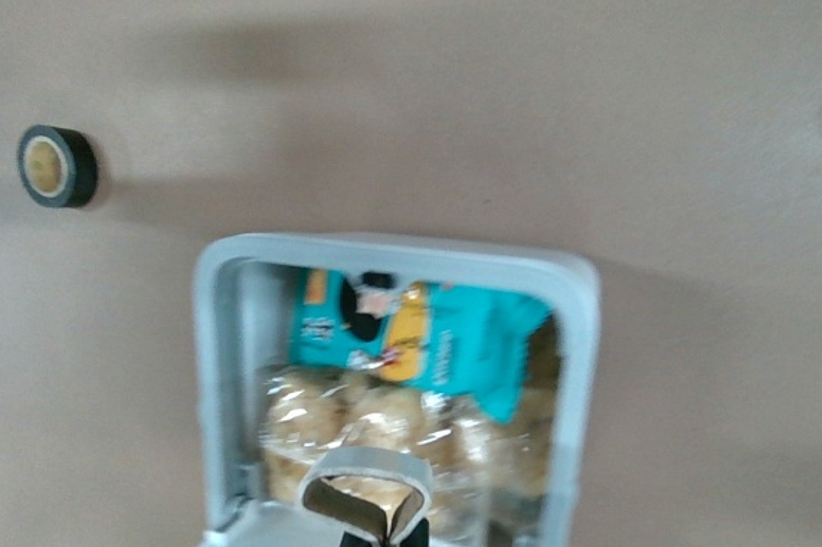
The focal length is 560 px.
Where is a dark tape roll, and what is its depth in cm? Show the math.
Location: (56, 163)
Edge pixels: (57, 128), (57, 206)
Span in pixels = 206 − 128 = 78 px
Real span ≈ 5.1 cm
Depth = focal length × real span / span in pixels = 560 × 5.1 / 78 = 36.6 cm
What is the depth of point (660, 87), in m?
0.254
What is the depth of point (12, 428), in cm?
47.9
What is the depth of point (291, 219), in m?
0.337
